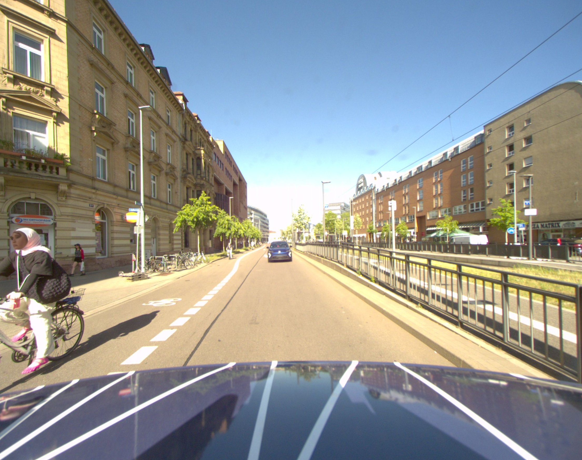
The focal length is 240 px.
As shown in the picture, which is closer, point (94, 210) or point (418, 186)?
point (94, 210)

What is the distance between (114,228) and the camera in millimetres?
14320

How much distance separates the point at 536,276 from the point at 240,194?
6703cm

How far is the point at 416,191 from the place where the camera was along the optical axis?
202 ft

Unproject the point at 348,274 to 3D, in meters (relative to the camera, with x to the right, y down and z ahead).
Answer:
(2.01, 1.64, 8.66)

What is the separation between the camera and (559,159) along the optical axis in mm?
31085

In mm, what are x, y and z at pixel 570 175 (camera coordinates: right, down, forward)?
(31614, -6070, 29904)

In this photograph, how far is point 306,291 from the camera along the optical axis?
7.67 m

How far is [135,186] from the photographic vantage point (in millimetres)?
17086

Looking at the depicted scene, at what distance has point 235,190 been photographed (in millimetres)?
62856

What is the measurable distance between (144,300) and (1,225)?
854 centimetres

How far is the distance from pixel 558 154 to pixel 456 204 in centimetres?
1766

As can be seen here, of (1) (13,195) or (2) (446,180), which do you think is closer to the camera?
(1) (13,195)

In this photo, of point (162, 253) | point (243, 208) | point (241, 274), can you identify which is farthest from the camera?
point (243, 208)

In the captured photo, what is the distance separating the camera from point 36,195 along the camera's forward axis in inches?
405

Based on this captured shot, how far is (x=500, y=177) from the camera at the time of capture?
38429mm

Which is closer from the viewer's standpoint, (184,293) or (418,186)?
(184,293)

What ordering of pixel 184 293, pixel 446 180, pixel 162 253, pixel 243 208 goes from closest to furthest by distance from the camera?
pixel 184 293 → pixel 162 253 → pixel 446 180 → pixel 243 208

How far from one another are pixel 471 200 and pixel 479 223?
436 cm

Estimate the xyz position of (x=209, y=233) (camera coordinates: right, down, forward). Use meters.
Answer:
(-12.05, 0.60, 34.01)

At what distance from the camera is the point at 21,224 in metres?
9.71

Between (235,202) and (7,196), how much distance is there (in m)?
53.6

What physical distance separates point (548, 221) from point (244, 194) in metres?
64.0
